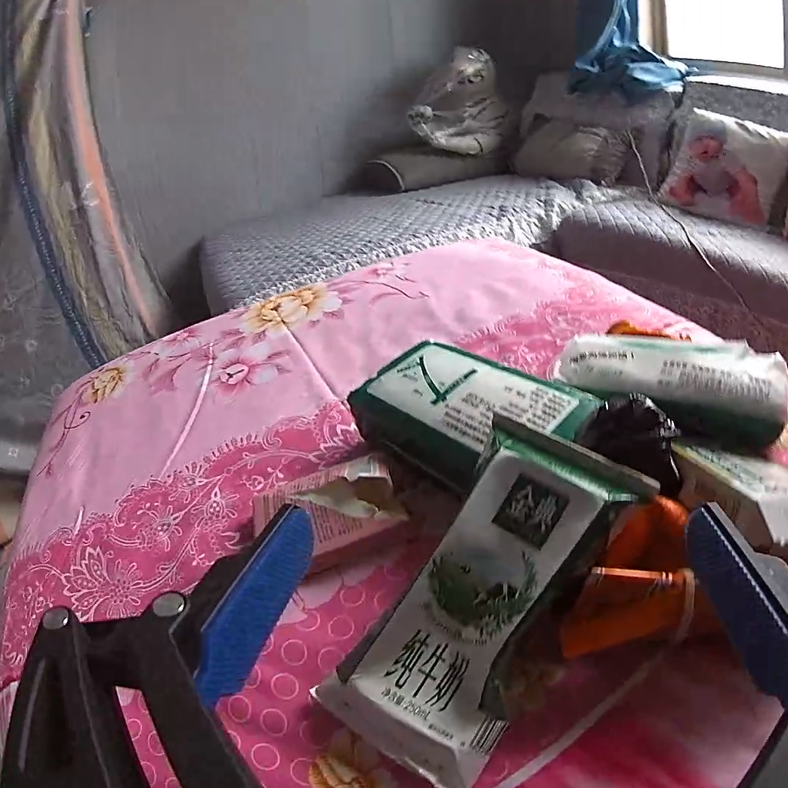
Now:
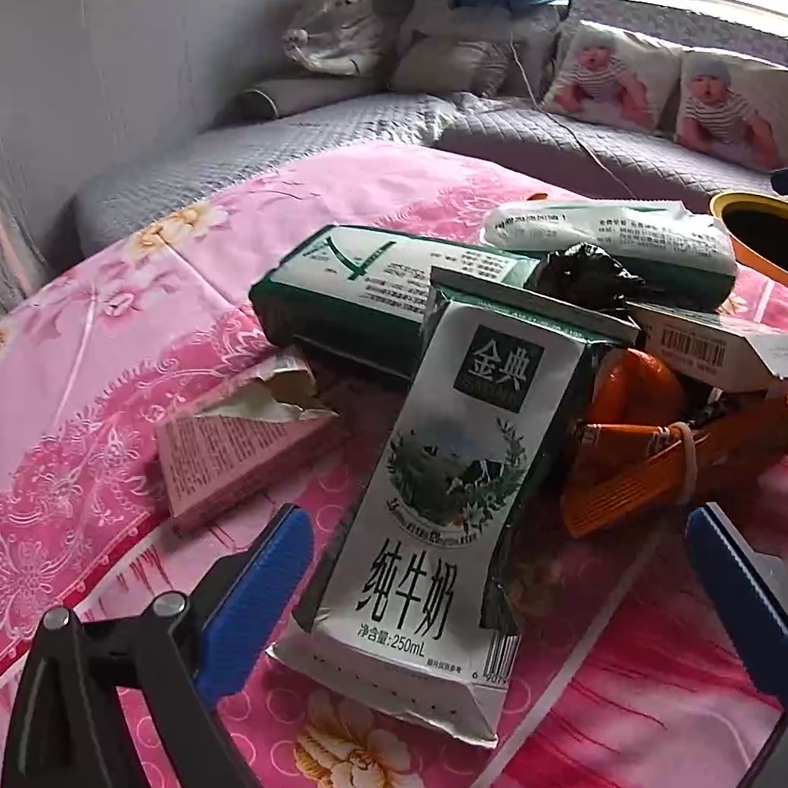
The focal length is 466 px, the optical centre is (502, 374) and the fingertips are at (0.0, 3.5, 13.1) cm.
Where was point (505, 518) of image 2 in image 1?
[510, 633]
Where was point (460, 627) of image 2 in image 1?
[461, 706]
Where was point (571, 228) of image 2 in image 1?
[636, 369]
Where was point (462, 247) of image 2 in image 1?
[534, 382]
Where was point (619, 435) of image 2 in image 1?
[621, 579]
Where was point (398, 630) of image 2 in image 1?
[412, 698]
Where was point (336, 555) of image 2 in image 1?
[377, 633]
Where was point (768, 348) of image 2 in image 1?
[784, 510]
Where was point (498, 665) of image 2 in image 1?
[483, 741]
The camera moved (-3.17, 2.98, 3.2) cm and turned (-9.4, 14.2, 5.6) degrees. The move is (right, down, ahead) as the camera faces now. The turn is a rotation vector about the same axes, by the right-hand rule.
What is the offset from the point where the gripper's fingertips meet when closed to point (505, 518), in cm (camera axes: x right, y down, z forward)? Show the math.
In image 1: (510, 633)
Lens distortion: large, but it mostly cancels out here
Without the rotation = (510, 633) rotated by (9.4, -14.2, -5.6) degrees = (417, 548)
Parallax in x = 417 - 505 = -88 px
Pixels from centre = 417 - 502 = -85 px
Depth = (focal length * move right - pixels from centre * move ahead) / parallax = (466 * (-3.17) - (-85) * 3.2) / (-88) = (-1477.22 - (-272)) / (-88) = -1205.22 / (-88) = 13.7 cm
Right of the camera = (x - centre x) * depth / focal length = (505 - 502) * 13.7 / 466 = 0.1 cm
Down from the camera = (y - centre y) * depth / focal length = (518 - 374) * 13.7 / 466 = 4.2 cm
Offset = (right, down, depth) - fingertips = (0.1, 4.2, 13.7) - (0.0, 3.5, 13.1) = (0.1, 0.7, 0.6) cm
Would the fingertips close on that exact spot? maybe
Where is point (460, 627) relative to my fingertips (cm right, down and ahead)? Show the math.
In image 1: (461, 706)
Lens distortion: large, but it mostly cancels out here
Without the rotation = (461, 706) rotated by (9.4, -14.2, -5.6) degrees = (378, 621)
Parallax in x = 378 - 460 = -82 px
Pixels from centre = 378 - 502 = -124 px
Depth = (focal length * move right - pixels from centre * move ahead) / parallax = (466 * (-3.17) - (-124) * 3.2) / (-82) = (-1477.22 - (-396.8)) / (-82) = -1080.42 / (-82) = 13.2 cm
Right of the camera ~ -1.3 cm
Down from the camera ~ 8.0 cm
Offset = (right, down, depth) - fingertips = (-1.3, 8.0, 13.2) - (0.0, 3.5, 13.1) = (-1.3, 4.5, 0.1) cm
Would the fingertips close on that exact spot? no
